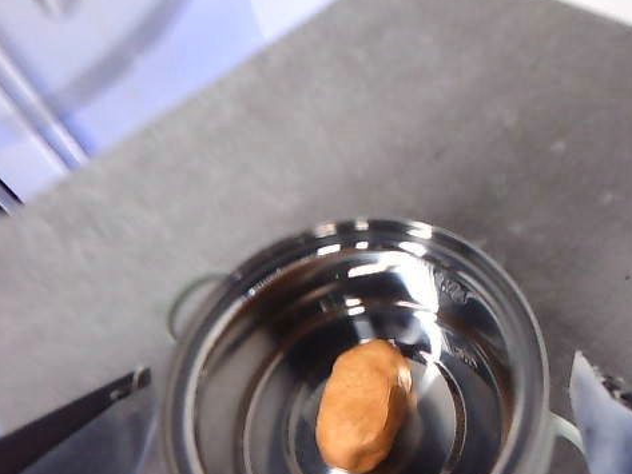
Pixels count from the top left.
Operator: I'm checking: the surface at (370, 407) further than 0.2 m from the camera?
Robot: yes
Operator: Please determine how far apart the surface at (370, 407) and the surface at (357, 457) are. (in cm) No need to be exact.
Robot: 3
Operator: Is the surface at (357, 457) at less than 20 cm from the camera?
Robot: no
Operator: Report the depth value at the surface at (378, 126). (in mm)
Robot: 689
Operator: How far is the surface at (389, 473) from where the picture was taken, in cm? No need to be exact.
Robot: 40
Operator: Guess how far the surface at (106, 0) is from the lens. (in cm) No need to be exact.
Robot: 128
